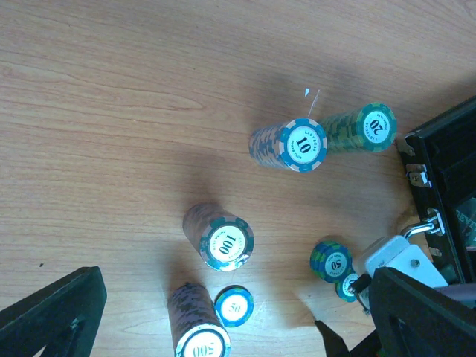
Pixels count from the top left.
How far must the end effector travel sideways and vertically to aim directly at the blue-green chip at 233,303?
0.1 in to the left, then 5.9 in down
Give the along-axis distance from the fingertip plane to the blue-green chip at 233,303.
5.1 in
